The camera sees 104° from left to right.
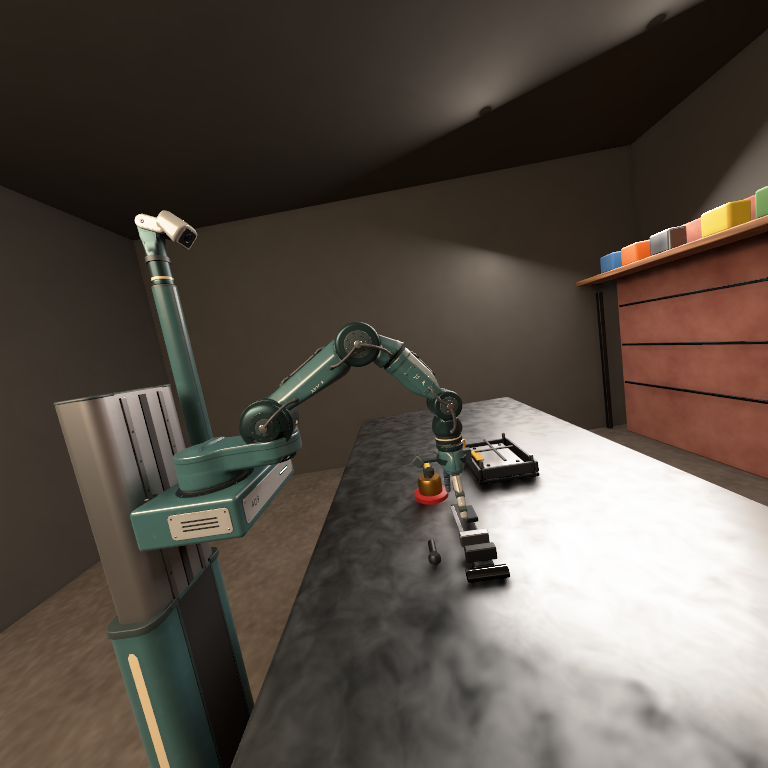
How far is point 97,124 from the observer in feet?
6.04

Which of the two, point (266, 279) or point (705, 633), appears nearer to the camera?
point (705, 633)

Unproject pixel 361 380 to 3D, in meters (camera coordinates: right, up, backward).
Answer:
(-0.264, 0.041, -3.463)

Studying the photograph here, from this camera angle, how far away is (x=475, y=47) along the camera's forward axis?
69.23 inches

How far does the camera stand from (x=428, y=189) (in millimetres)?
3194

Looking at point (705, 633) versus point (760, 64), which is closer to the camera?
point (705, 633)

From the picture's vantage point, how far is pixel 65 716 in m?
1.28

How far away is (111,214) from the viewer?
278.2 cm

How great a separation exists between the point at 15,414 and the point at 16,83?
6.476 ft

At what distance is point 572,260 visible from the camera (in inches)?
127.88

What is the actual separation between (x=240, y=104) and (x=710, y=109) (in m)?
3.58

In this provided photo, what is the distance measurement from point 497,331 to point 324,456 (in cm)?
251.0

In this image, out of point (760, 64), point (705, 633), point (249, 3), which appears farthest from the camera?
point (760, 64)

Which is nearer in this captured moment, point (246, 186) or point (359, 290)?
point (246, 186)

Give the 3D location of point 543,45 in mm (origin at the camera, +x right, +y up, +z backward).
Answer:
(983, 2086, -1819)

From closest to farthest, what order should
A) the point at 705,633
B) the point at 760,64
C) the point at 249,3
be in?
the point at 705,633 → the point at 249,3 → the point at 760,64

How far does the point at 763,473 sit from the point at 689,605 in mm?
2737

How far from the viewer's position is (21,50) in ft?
4.58

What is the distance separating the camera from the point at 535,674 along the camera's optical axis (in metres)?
0.39

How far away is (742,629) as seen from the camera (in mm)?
398

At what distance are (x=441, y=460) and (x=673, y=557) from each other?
0.43 metres

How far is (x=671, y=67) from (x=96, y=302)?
200.84 inches

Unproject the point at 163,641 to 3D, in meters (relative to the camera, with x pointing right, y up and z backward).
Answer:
(-0.423, -0.494, -0.566)
